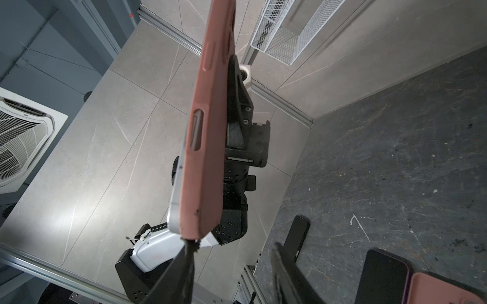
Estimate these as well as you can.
Would at least one of these be false in the camera view: 'the dark phone seen at (386, 272) is right of the gripper', 'the gripper is left of the dark phone seen at (386, 272)'?
a. yes
b. no
Answer: b
Starting at the middle of the photo, does the path to the dark phone seen at (386, 272) head towards or away from the right border?
a. away from
b. towards
Answer: b
